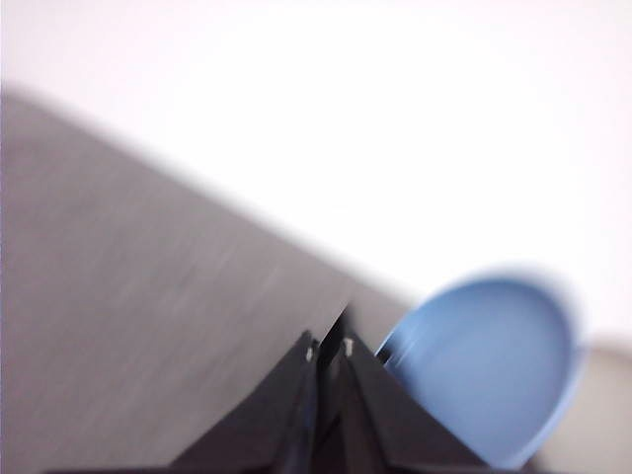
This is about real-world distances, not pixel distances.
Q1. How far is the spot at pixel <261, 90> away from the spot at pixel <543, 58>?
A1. About 39.1 cm

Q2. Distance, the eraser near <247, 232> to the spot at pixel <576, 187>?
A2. Not in the image

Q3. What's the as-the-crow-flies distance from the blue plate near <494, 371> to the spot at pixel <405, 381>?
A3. About 7.6 cm

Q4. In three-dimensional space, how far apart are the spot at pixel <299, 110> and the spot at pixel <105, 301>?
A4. About 43.3 cm

